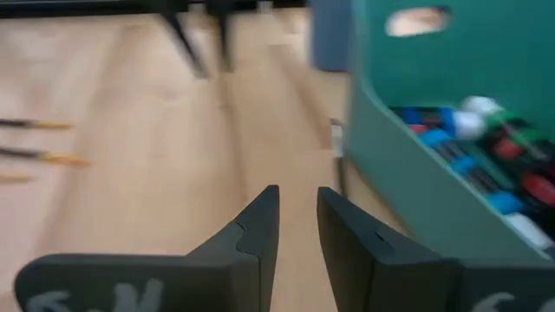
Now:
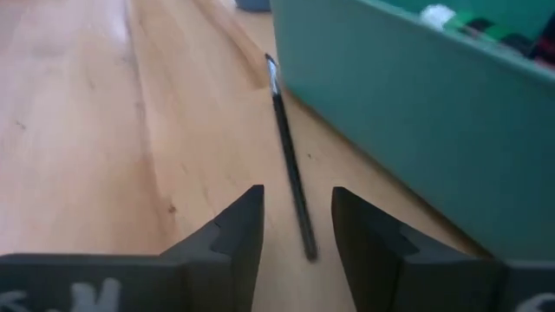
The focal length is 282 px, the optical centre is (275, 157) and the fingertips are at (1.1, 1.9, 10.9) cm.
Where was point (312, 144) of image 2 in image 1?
[363, 202]
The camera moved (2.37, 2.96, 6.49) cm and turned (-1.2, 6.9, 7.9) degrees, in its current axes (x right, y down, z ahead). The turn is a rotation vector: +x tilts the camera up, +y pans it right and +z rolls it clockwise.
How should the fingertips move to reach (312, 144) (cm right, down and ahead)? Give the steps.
Same point in image 1: (363, 202)
Lens distortion: small
Without the rotation = (363, 202) rotated by (1.2, -6.9, -7.9) degrees = (332, 185)
Parallax in y = 185 - 144 = 41 px
Pixels from centre = 185 - 157 = 28 px
Depth = (focal length * move down - pixels from centre * move ahead) / parallax = (282 * 2.96 - 28 * 6.49) / 41 = (834.72 - 181.72) / 41 = 653 / 41 = 15.9 cm
Right of the camera = (x - centre x) * depth / focal length = (312 - 275) * 15.9 / 282 = 2.1 cm
Down from the camera = (y - centre y) * depth / focal length = (144 - 157) * 15.9 / 282 = -0.7 cm
Offset = (right, down, depth) - fingertips = (2.1, -0.7, 15.9) - (1.1, 1.9, 10.9) = (1.0, -2.6, 5.0) cm
Between the fingers? no
